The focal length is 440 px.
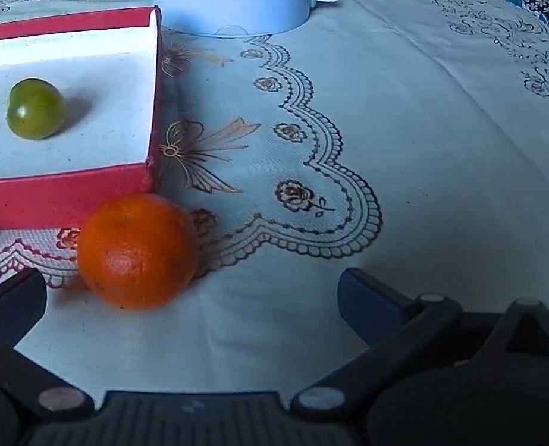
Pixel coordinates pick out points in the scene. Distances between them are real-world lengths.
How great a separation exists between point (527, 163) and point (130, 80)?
0.258 metres

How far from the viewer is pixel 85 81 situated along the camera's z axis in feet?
0.868

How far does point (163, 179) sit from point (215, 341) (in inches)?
3.51

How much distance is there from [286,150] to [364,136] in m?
0.048

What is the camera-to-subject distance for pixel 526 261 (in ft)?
0.601

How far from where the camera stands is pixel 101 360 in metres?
0.138

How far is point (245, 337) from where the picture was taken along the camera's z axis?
151mm

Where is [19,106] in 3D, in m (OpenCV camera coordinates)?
(-0.131, -0.059, 0.198)

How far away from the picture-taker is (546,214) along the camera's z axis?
20.6 cm

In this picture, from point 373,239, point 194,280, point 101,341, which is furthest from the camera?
point 373,239

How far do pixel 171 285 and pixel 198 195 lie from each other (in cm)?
6.3

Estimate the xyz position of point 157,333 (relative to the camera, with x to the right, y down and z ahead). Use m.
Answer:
(-0.039, 0.039, 0.149)

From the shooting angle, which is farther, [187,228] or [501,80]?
[501,80]

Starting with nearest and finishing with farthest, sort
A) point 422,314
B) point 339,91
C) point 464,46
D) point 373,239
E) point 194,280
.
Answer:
point 422,314
point 194,280
point 373,239
point 339,91
point 464,46

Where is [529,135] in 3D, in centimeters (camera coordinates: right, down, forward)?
(17.5, -5.1, 26.0)

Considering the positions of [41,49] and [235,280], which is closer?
[235,280]

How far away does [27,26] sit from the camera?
0.885 ft

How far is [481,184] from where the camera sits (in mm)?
220

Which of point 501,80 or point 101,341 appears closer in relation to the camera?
point 101,341

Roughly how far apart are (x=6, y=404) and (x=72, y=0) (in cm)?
48.0

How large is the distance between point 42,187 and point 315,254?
4.39 inches

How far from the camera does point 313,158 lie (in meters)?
0.224

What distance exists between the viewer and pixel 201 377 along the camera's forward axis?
0.454 ft
